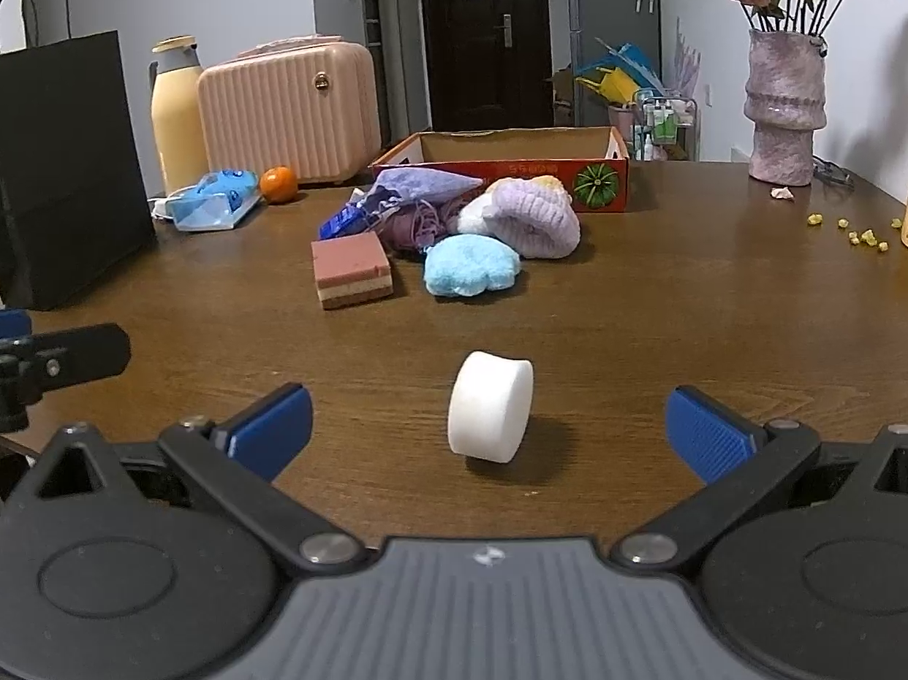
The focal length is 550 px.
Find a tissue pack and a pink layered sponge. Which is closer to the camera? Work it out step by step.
Tissue pack: pixel (213, 199), depth ≈ 71.6 cm
Pink layered sponge: pixel (352, 272), depth ≈ 49.2 cm
Compare the depths: 49.2 < 71.6
Closer to the camera: pink layered sponge
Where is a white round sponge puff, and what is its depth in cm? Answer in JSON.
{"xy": [490, 415], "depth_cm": 28.0}
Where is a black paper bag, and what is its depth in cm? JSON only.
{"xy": [52, 173], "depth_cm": 51.8}
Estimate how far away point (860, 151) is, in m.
0.83
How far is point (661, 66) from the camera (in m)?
3.08
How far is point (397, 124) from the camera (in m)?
4.41
